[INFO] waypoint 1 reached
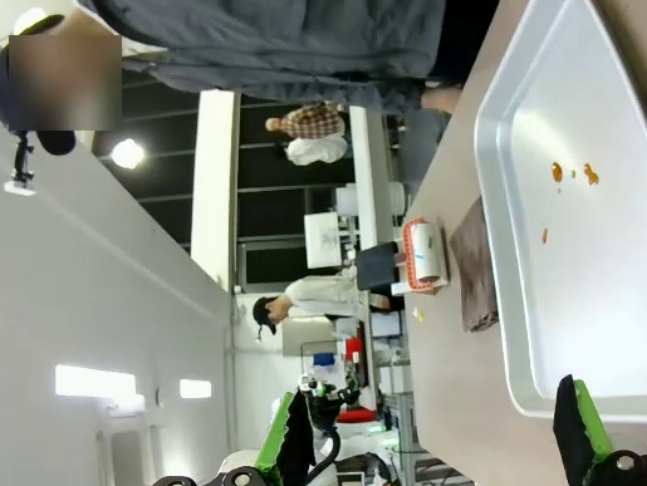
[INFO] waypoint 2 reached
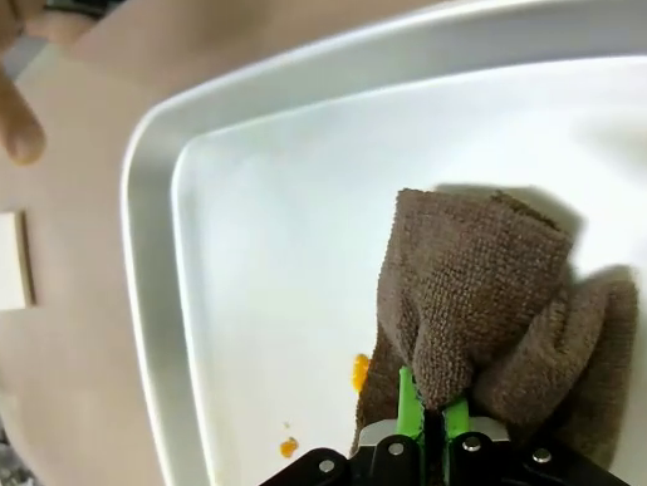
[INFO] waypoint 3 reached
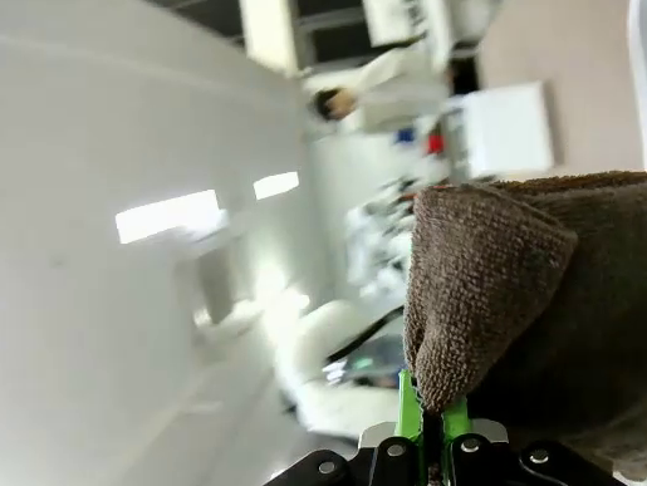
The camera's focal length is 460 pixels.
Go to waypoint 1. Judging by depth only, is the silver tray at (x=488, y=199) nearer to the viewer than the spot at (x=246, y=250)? yes
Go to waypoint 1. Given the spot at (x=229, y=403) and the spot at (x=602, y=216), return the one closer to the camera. spot at (x=602, y=216)
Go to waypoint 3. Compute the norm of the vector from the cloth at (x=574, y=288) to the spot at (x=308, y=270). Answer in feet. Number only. 16.8
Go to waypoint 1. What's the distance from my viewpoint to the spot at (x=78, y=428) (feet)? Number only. 7.5
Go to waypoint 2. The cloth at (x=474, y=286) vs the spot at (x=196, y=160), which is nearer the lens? cloth at (x=474, y=286)
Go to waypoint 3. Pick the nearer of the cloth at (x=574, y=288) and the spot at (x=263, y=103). cloth at (x=574, y=288)
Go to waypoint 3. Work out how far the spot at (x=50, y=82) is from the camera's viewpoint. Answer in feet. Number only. 6.1
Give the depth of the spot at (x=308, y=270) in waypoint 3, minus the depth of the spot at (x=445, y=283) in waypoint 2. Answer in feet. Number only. 16.7
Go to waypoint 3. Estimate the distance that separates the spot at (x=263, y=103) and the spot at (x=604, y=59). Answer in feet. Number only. 15.0
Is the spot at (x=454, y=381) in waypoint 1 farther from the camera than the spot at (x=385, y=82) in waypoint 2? yes
